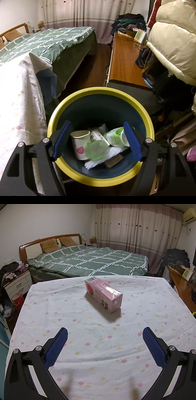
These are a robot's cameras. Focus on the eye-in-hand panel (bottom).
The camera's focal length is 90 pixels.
**Question:** How much length does the pink carton at column 104, row 294 have in cm? Just the number.
**Answer:** 12.7

